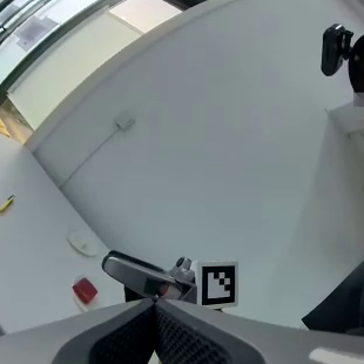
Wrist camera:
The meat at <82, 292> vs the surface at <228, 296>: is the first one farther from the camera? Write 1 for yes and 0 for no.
1
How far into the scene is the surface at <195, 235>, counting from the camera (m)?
About 0.932 m.
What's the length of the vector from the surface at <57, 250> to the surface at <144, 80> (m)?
0.958 m or so.
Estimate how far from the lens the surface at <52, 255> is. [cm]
Roughly 39.2 cm.
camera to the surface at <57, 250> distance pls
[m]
Estimated at 0.426 m.
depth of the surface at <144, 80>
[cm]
The surface at <144, 80> sits about 95.0 cm away.
